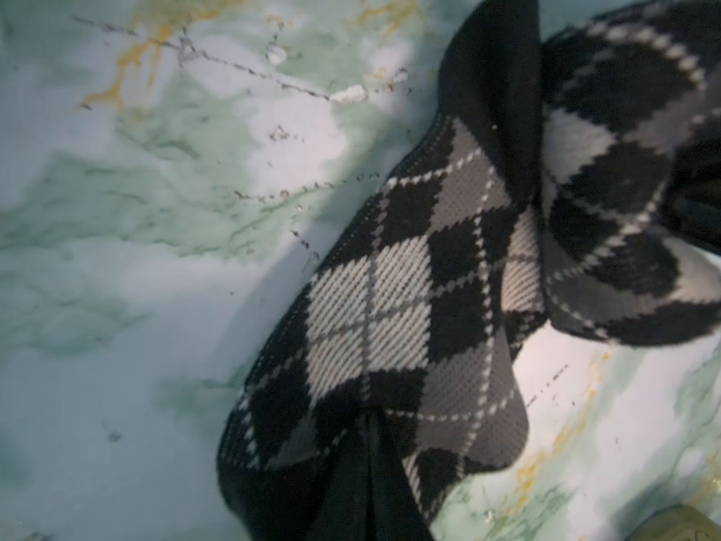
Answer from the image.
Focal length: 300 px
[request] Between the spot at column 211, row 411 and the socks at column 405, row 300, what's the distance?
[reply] Around 6.3 cm.
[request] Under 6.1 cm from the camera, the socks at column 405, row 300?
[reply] Nope.
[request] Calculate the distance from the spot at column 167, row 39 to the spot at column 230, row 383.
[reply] Around 8.7 cm.
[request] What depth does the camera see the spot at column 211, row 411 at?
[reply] Around 9.0 cm.
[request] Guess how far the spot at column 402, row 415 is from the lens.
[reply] Around 8.6 cm.
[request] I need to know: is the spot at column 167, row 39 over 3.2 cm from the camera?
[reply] Yep.
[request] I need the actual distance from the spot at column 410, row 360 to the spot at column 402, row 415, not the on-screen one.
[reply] Around 1.5 cm.
